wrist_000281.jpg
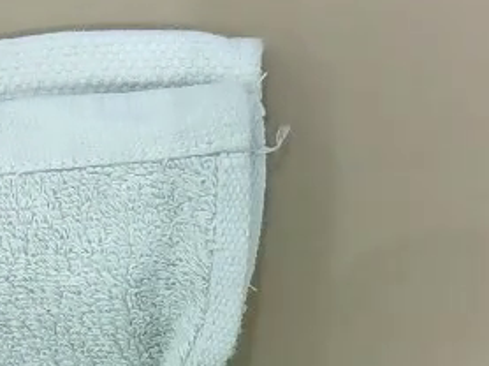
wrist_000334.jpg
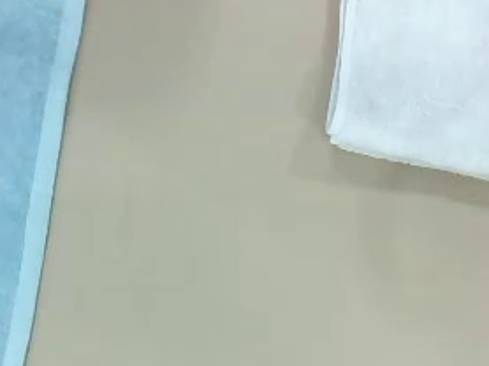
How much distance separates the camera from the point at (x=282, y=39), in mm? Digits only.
491

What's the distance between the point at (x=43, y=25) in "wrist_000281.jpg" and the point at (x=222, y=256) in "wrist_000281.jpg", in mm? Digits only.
67

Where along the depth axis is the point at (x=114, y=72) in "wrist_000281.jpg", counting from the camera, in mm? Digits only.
134

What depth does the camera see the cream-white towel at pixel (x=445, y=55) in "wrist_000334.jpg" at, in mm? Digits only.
460

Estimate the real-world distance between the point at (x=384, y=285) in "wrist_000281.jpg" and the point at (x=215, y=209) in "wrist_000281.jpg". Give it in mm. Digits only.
47

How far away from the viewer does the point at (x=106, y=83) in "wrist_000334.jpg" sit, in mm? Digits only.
499

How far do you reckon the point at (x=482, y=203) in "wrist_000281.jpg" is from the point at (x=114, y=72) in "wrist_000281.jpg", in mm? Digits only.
91

